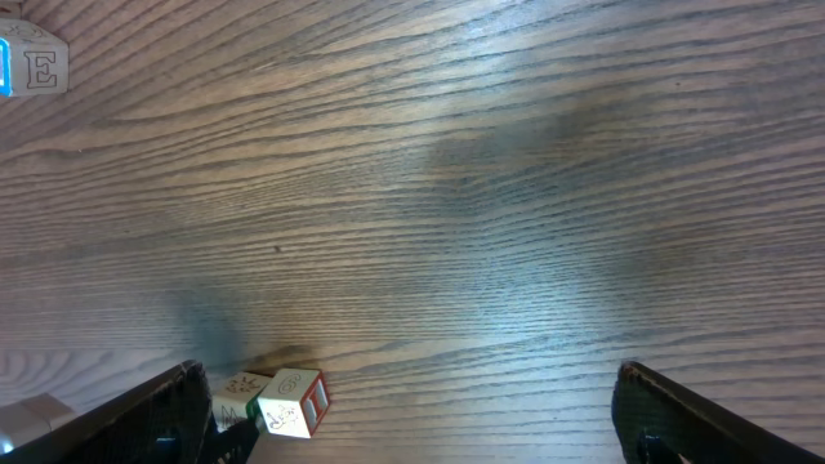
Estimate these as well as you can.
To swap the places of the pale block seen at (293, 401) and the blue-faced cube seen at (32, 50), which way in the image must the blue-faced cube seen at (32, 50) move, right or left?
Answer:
right
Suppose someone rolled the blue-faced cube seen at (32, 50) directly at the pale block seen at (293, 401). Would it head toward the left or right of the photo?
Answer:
right
